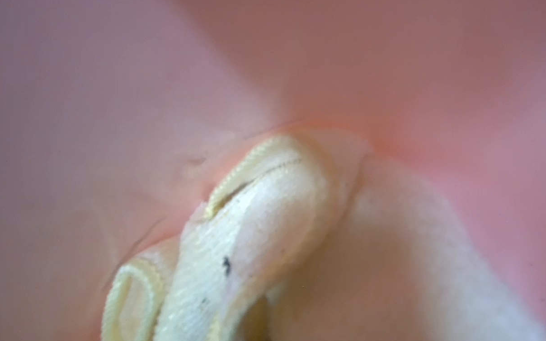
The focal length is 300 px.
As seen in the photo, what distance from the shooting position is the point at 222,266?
9.3 centimetres

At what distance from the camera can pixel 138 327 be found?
0.106m

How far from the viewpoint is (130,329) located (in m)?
0.109

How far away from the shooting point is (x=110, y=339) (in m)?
0.110

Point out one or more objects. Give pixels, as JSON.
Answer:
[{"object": "cloth", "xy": [251, 267]}]

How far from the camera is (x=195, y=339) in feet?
0.295

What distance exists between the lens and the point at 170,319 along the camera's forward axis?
9.6 cm

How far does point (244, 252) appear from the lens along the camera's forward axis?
0.281 ft

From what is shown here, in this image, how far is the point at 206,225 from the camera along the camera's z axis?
100mm
